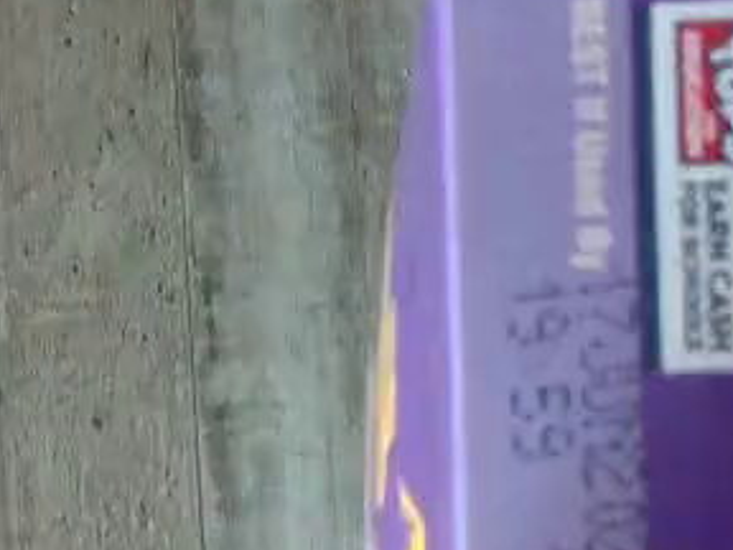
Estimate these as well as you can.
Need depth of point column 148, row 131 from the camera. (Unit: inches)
19.1 inches

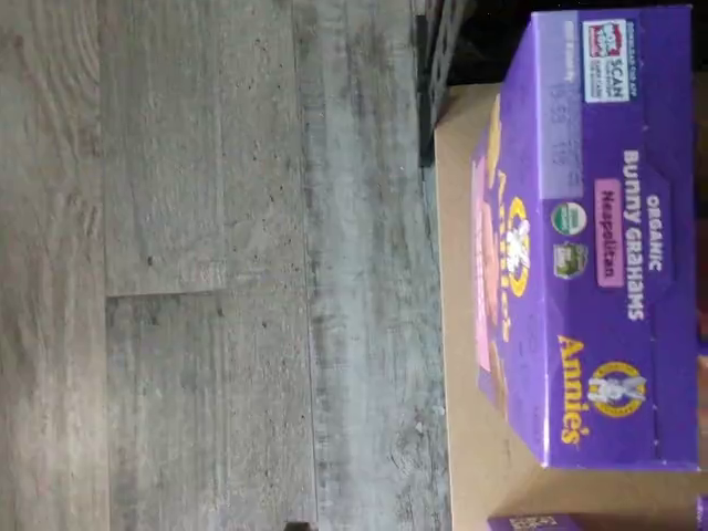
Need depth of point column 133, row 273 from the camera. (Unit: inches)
18.6 inches

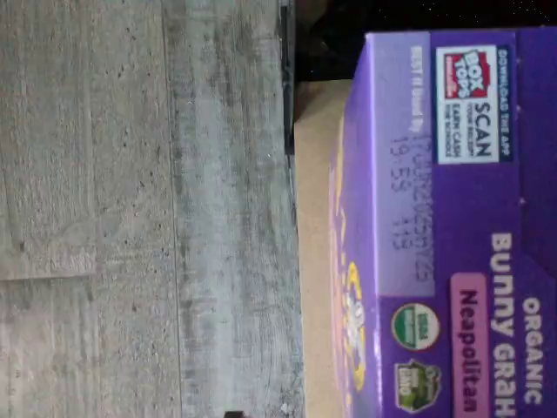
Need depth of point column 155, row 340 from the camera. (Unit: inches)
15.0 inches

